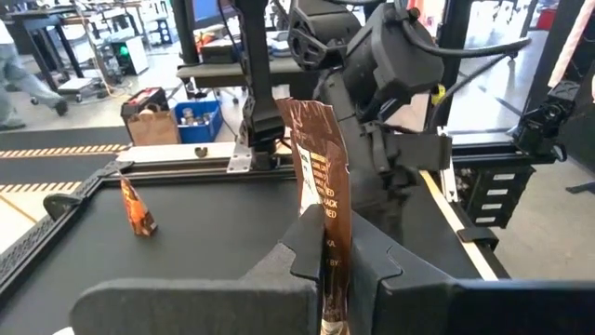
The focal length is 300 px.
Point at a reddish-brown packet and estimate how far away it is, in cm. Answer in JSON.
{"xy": [143, 224], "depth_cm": 53.0}
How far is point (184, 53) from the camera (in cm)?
95.6
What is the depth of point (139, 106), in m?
2.38
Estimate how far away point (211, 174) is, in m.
0.67
